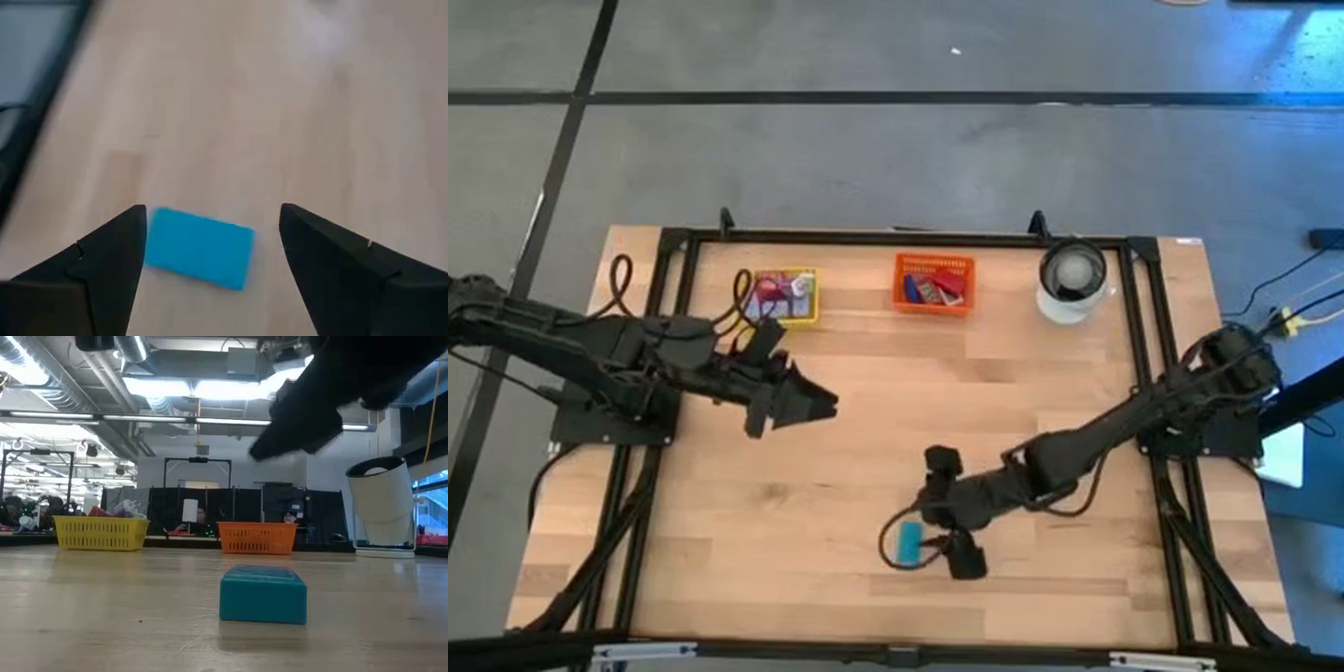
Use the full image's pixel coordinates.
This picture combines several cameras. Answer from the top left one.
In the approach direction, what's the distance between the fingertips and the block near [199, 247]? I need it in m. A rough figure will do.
0.06 metres

